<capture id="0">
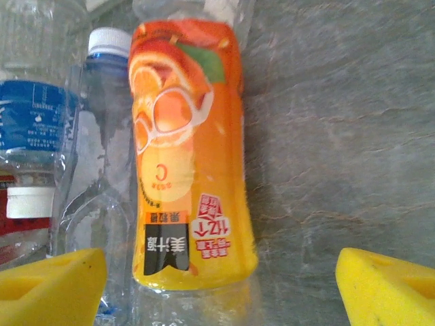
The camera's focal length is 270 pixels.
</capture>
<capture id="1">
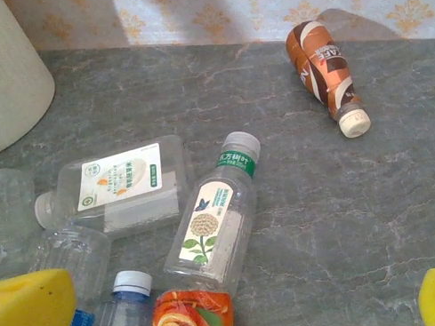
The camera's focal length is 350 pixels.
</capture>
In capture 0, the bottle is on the left.
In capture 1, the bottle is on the right.
